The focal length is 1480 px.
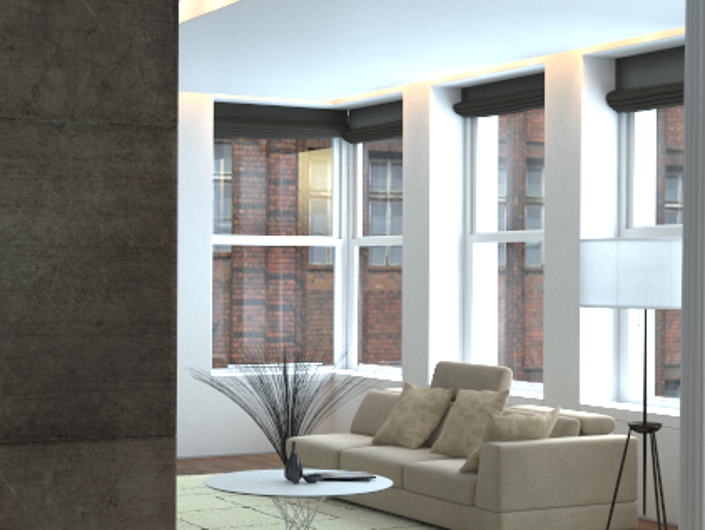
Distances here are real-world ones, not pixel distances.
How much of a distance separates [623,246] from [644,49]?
93.8 inches

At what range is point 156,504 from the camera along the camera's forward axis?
15.7 ft

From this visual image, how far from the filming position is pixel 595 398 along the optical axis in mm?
10024

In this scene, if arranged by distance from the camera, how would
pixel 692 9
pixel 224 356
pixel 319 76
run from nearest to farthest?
1. pixel 692 9
2. pixel 319 76
3. pixel 224 356

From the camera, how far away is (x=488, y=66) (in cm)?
1047

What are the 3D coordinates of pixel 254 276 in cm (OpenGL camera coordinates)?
(-85, -10, -1287)

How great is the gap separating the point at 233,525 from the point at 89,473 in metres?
4.27

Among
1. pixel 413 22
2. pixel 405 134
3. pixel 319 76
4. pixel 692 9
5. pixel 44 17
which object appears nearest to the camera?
pixel 44 17

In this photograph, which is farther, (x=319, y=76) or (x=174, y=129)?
(x=319, y=76)

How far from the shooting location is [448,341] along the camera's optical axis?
11648mm

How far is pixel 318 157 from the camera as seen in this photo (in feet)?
43.4

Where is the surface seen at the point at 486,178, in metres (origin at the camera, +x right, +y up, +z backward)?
(1.04, 0.67, -11.54)

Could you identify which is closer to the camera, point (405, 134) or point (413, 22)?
point (413, 22)

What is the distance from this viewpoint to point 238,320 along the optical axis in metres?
12.8

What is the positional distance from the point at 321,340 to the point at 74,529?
8580 millimetres

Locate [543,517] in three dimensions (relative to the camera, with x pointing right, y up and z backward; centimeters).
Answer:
(107, -142, -838)

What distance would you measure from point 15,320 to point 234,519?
4749mm

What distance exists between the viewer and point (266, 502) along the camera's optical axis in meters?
9.77

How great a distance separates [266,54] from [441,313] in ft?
9.15

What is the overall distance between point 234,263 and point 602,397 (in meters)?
3.93

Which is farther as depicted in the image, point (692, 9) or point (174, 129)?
point (692, 9)

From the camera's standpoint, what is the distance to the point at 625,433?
9.56 m

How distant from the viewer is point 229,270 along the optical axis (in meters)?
12.8
